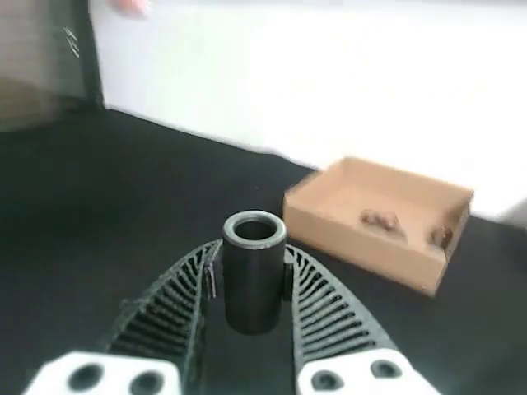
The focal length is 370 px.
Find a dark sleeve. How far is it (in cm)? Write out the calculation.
Pixel: (254, 284)
Endpoints: (251, 334), (255, 210)
Size in pixels = √((255 - 251)² + (334 - 210)²) = 124 px
True size ≈ 4.1 cm
Distance = focal length · true size / size in pixels = 370 · 4.1 / 124 = 12.2 cm
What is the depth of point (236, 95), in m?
0.554
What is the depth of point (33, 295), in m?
0.300
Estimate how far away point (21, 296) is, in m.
0.299
